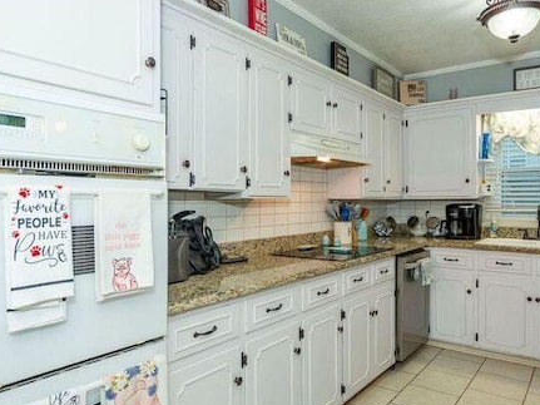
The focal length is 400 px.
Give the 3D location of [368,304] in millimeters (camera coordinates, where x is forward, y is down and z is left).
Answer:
(2709, 694, -680)

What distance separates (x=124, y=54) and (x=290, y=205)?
6.19 ft

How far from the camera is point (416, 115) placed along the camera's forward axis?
394 cm

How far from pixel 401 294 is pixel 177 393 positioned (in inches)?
80.4

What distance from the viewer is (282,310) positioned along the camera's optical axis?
2.00 m

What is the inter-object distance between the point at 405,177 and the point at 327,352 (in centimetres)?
228

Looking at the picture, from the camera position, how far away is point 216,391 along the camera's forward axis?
5.47 ft

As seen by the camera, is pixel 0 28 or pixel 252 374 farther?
pixel 252 374

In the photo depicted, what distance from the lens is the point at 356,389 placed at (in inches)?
101

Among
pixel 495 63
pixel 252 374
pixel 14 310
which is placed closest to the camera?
pixel 14 310

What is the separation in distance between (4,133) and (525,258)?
3422mm

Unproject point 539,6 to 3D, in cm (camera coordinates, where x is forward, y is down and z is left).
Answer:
(216, -109, -150)

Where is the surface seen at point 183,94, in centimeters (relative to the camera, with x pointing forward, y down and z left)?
(191, -50, 40)

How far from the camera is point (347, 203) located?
364 cm

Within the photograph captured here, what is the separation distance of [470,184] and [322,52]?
1836 millimetres

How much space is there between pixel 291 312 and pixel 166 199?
3.10 feet

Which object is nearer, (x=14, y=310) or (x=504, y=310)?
(x=14, y=310)

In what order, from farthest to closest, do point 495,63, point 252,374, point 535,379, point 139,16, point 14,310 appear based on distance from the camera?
point 495,63 > point 535,379 > point 252,374 > point 139,16 > point 14,310

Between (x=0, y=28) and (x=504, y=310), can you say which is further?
(x=504, y=310)

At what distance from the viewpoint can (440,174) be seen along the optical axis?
3.81 meters

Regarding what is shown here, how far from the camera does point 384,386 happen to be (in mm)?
2838

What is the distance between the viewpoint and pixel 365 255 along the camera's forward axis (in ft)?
8.86

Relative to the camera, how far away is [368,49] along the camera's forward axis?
362 cm
